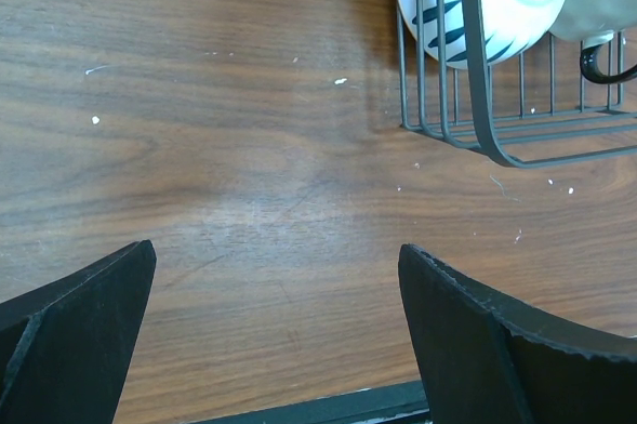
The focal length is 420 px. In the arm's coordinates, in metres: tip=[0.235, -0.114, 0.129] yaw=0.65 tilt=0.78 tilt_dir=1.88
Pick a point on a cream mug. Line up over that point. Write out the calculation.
Cream mug: pixel (599, 8)
Spot straight below the gripper: (219, 199)
Gap right in the image ≈ 0.225 m
Gap up in the image ≈ 0.121 m
Image right, in the arm's axes = (cos(yaw), sin(yaw)) = (cos(0.65), sin(0.65)) = (0.796, 0.605)
Image up, in the arm's axes = (-sin(yaw), cos(yaw)) = (-0.605, 0.796)
Move = gap right × image right + gap up × image up = 0.225 × (0.796, 0.605) + 0.121 × (-0.605, 0.796) = (0.106, 0.232) m
Goal = tip + move = (0.235, -0.114) + (0.106, 0.232) = (0.341, 0.118) m
Length of the move = √(0.106² + 0.232²) = 0.255 m
Lined up before moving (within 0.02 m)? 0.255 ≥ 0.02, so no
